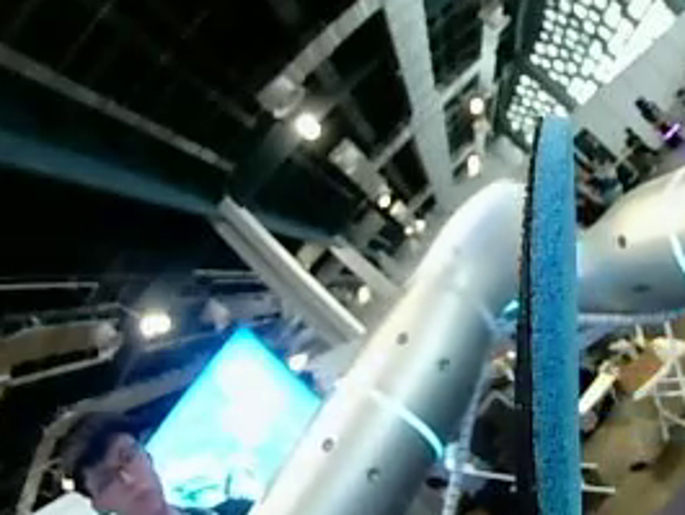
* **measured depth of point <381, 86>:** 7.75 meters.
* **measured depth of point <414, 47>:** 7.06 meters.
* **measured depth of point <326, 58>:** 6.73 meters.
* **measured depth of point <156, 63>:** 5.21 meters.
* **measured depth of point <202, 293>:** 7.67 meters.
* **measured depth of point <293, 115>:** 7.12 meters.
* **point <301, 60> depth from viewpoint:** 6.47 meters.
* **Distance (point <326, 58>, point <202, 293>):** 3.52 meters.
